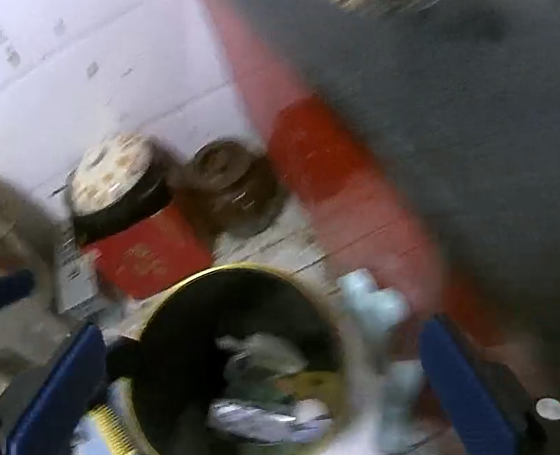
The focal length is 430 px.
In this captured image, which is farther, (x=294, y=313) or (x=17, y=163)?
(x=17, y=163)

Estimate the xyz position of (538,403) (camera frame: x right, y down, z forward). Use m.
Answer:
(0.054, 0.037, 0.072)

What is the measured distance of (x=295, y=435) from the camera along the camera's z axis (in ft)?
1.715

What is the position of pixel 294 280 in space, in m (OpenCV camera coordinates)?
(0.015, 0.056, 0.451)

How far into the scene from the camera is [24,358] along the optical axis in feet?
3.052

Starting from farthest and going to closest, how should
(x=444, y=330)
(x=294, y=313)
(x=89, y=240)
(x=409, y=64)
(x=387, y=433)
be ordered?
(x=89, y=240), (x=294, y=313), (x=387, y=433), (x=409, y=64), (x=444, y=330)

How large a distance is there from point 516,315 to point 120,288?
100.7 centimetres

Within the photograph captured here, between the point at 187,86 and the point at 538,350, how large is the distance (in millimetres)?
983

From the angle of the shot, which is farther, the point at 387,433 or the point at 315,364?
the point at 315,364

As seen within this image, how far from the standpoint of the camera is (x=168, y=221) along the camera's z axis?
0.897 metres

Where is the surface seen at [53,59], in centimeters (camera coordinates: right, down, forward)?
(-49.0, -36.0, 78.1)

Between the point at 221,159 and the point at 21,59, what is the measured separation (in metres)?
0.527

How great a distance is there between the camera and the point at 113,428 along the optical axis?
820 millimetres

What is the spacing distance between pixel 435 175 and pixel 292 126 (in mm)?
432

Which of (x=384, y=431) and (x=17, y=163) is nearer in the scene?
(x=384, y=431)

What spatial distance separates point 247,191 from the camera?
0.985 metres

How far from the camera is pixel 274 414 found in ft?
1.810

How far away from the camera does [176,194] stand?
0.928 meters

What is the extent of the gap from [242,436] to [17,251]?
2.279 ft

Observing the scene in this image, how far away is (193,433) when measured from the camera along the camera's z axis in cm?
49.9

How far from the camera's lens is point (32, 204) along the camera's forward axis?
102.1 cm

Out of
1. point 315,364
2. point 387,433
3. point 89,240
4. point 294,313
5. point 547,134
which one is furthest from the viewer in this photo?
point 89,240

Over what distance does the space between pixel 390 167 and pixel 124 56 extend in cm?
85.3
